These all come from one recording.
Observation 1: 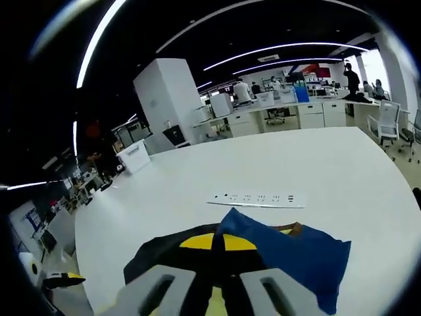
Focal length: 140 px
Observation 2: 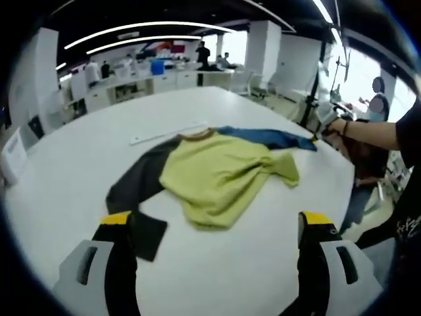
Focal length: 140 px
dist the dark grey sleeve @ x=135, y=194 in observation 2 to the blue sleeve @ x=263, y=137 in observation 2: 43.7 cm
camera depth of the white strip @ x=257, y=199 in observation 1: 37.2 cm
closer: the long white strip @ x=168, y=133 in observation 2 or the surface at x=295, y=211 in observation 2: The surface at x=295, y=211 in observation 2
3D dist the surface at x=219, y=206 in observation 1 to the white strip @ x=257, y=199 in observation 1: 11.6 cm
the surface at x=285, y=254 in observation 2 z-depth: 18.4 cm
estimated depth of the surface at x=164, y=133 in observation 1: 237.8 cm
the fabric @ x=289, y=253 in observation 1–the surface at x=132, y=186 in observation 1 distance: 93.3 cm
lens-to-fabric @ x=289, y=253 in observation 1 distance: 19.2 cm
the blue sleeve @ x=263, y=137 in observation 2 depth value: 48.2 cm
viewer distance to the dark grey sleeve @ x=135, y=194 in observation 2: 25.5 cm
